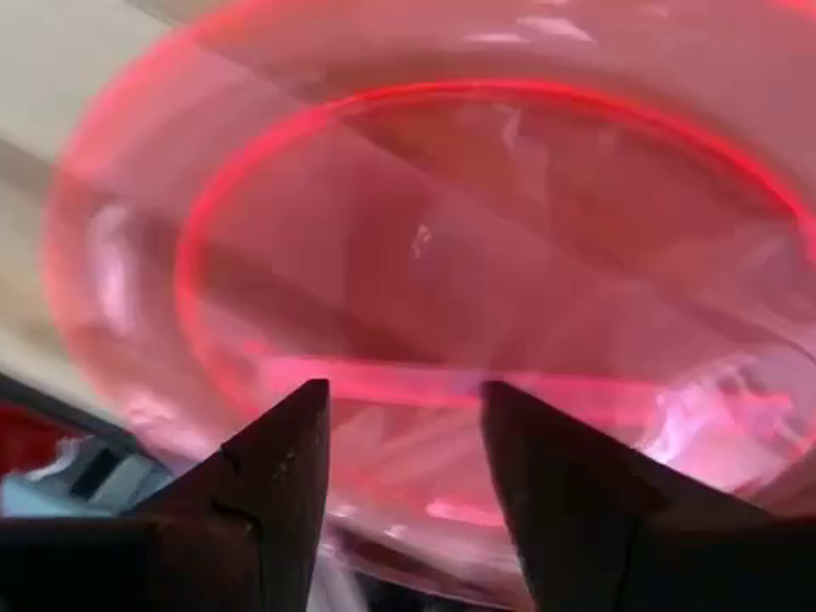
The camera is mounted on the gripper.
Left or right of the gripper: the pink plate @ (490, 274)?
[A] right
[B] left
A
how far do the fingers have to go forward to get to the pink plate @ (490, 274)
0.7 centimetres
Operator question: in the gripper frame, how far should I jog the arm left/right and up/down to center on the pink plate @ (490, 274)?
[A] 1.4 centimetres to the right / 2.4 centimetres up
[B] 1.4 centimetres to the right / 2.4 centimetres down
A
